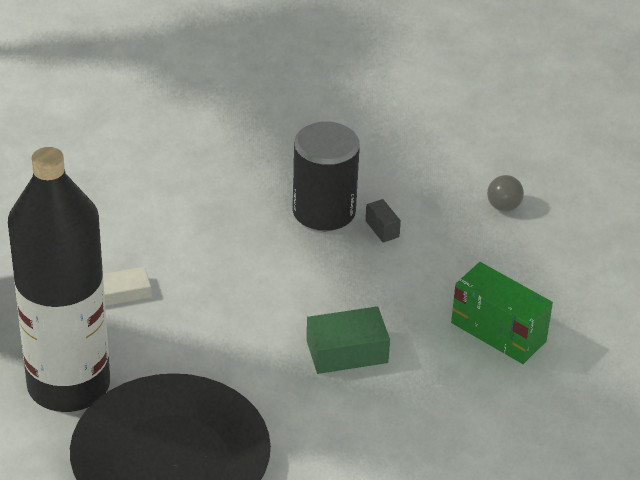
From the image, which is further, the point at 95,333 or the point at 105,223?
the point at 105,223

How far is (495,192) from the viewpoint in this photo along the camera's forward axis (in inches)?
84.72

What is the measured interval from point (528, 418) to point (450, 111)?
1.672ft

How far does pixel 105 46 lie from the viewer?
2.39 meters

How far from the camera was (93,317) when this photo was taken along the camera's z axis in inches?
73.20

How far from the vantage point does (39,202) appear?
1.76 m

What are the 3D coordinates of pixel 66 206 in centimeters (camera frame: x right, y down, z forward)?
(-24.1, -3.2, 176.6)

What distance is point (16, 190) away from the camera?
2180mm

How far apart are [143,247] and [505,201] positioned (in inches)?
16.58

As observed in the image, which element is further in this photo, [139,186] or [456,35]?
[456,35]

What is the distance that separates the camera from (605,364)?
2002 millimetres

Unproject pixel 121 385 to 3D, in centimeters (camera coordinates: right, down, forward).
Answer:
(-20.7, 15.1, 193.0)

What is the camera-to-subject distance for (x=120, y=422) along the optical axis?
6.267ft

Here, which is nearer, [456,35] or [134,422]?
[134,422]

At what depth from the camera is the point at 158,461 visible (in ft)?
6.17

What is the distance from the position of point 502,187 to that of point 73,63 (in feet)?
1.93

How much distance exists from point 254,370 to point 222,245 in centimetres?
19.8
